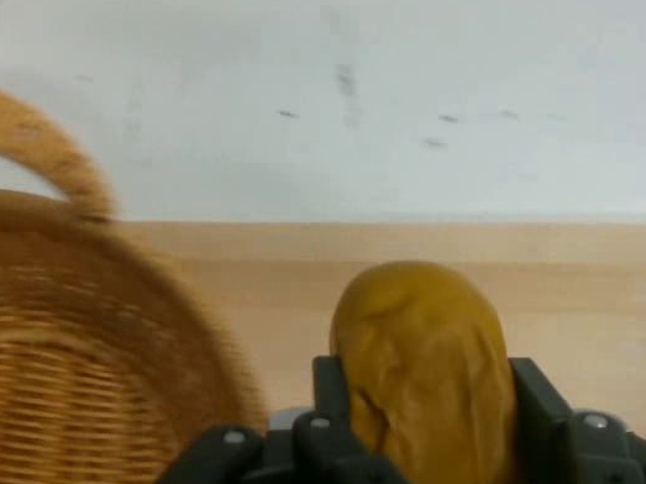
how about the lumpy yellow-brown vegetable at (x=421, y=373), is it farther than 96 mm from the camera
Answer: yes
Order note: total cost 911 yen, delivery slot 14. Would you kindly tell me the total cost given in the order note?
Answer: 911 yen
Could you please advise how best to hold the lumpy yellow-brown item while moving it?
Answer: Gently but firmly, by its sides
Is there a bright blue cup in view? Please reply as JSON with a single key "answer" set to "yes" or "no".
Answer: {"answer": "no"}
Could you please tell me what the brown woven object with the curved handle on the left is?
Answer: A wicker basket
